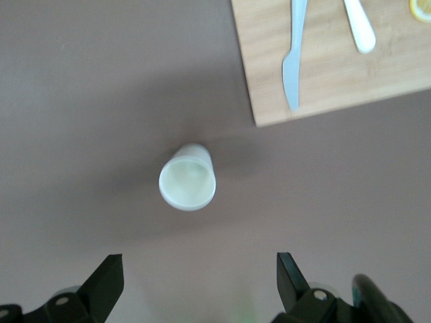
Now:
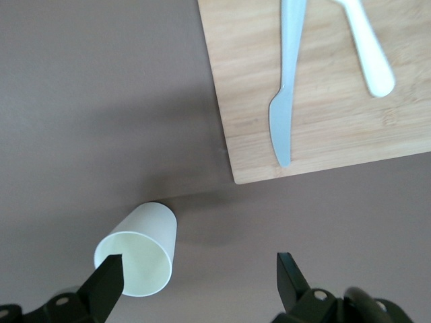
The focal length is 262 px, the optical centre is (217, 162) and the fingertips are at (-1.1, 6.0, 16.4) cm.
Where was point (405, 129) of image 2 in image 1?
[384, 77]
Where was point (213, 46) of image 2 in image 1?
[240, 16]
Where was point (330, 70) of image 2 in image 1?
[328, 33]
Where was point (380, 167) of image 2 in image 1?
[367, 108]
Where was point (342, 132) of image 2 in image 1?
[337, 81]
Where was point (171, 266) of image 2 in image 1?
[216, 181]
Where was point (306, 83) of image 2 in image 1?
[310, 43]
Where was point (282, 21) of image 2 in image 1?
out of view
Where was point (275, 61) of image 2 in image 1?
[286, 27]
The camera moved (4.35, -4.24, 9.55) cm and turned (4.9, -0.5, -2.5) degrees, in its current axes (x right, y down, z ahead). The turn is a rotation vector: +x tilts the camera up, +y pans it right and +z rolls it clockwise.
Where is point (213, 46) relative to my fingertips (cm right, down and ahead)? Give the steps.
In image 1: (240, 16)
Lens distortion: small
Without the rotation = (240, 16) rotated by (-4.9, 0.5, 2.5) degrees = (247, 45)
Disparity in x = 247 - 213 = 34 px
Pixels from centre = 247 - 217 = 30 px
Depth = (focal length · move right - pixels from centre · move ahead) / disparity = (262 · 4.35 - 30 · 9.55) / 34 = (1139.7 - 286.5) / 34 = 853.2 / 34 = 25.1 cm
Right of the camera ≈ -0.4 cm
Down from the camera ≈ -11.3 cm
Offset = (right, down, depth) - fingertips = (-0.4, -11.3, 25.1) - (-1.1, 6.0, 16.4) = (0.7, -17.3, 8.7) cm
Between the fingers? no
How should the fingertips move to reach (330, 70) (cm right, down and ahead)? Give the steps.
In image 1: (328, 33)
Lens distortion: small
Without the rotation = (328, 33) rotated by (-4.9, 0.5, 2.5) degrees = (331, 64)
Disparity in y = 64 - 70 = -6 px, too small to triangulate
Estimated depth ≈ 25.3 cm
Right of the camera ≈ 11.1 cm
Down from the camera ≈ -9.0 cm
Offset = (right, down, depth) - fingertips = (11.1, -9.0, 25.3) - (-1.1, 6.0, 16.4) = (12.2, -15.0, 8.9) cm
Between the fingers? no
